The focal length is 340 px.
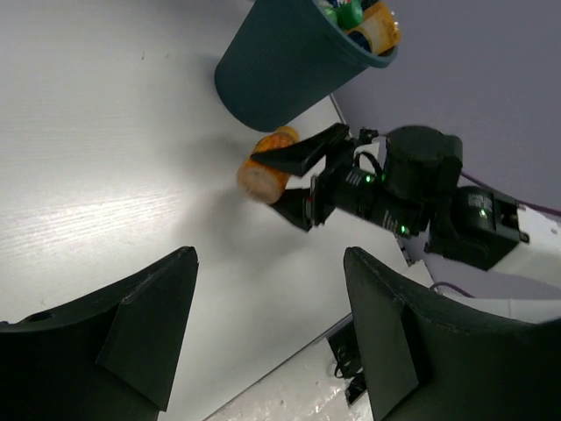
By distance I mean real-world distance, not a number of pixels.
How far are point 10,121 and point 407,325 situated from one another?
18.52 inches

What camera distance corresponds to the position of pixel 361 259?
0.403ft

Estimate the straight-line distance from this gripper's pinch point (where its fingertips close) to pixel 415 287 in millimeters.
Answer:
69

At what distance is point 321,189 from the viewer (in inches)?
15.25

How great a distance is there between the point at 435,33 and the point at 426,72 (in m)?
0.075

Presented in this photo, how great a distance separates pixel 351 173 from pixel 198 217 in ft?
0.741

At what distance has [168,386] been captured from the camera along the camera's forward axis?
11.5 cm

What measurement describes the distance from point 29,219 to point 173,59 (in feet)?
1.123

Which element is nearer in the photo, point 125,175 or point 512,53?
point 125,175

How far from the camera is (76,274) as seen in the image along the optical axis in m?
0.369

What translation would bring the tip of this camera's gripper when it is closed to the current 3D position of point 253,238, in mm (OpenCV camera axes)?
(-40, 19, 386)

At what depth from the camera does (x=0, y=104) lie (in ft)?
1.248

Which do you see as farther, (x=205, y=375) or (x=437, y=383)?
(x=205, y=375)

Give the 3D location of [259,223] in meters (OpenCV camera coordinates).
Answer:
(-0.037, 0.012, 0.554)

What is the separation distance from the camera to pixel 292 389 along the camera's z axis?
0.483 metres

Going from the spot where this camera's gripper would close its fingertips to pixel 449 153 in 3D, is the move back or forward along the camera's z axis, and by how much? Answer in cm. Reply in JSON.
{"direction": "forward", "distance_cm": 15.8}

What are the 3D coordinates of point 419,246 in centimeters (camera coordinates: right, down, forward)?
(32.4, 7.2, 81.1)

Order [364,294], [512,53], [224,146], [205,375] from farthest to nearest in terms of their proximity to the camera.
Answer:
[512,53]
[224,146]
[205,375]
[364,294]

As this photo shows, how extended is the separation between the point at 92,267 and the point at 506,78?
750mm

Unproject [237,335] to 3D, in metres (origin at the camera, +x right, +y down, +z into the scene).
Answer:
(-0.062, 0.161, 0.461)

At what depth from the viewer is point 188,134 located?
0.528m

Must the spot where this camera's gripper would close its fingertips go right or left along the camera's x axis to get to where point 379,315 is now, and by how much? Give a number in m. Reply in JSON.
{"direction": "right", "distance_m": 0.033}

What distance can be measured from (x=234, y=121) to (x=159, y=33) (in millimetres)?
185

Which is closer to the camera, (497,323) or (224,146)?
(497,323)

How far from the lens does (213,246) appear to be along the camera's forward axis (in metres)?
0.486

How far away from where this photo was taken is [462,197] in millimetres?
360

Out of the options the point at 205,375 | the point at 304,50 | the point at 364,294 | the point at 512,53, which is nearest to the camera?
the point at 364,294
